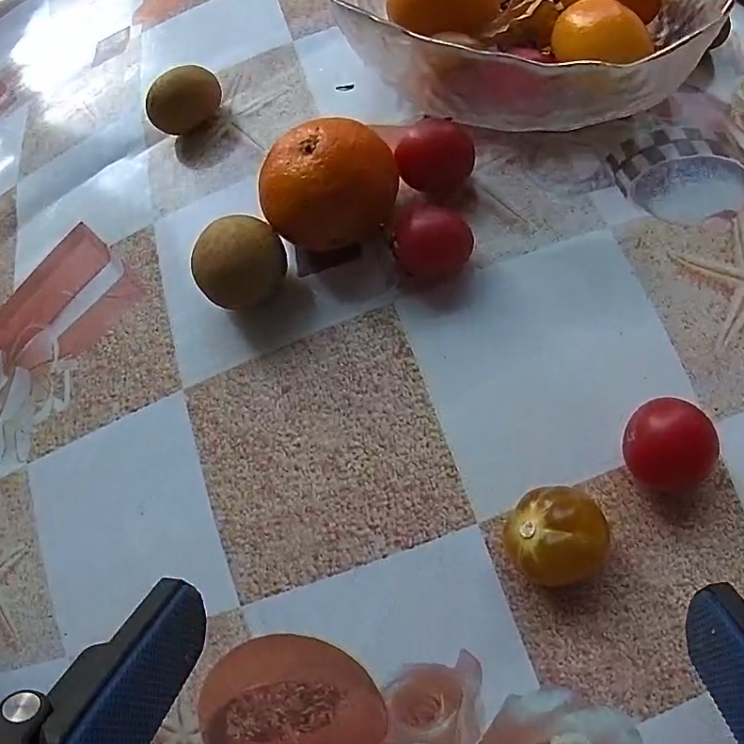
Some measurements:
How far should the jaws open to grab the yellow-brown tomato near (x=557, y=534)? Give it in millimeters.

23

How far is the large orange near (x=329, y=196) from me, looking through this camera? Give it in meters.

0.137

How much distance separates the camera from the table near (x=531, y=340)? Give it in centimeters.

15.1

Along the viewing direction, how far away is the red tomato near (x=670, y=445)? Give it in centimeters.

12.5

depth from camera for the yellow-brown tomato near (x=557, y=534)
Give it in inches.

4.7

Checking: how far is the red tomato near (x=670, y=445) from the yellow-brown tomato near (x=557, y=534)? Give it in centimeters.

3.3

